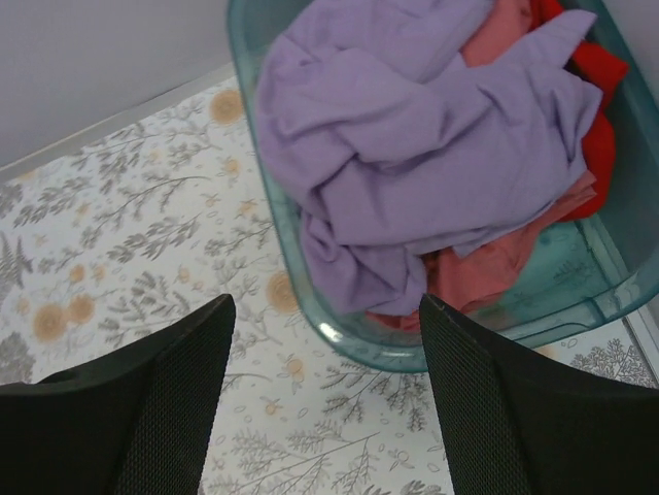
1. Tell me which of pixel (234,48) and pixel (67,282) is more distant from the lens. Tell me briefly.
Probably pixel (67,282).
2. Can you tell me whether pixel (213,383) or pixel (257,60) is closer to the camera? Tell me briefly.
Pixel (213,383) is the nearer one.
3. how far apart pixel (67,282) and pixel (270,242)
Tell me briefly.
Just about 228 millimeters.
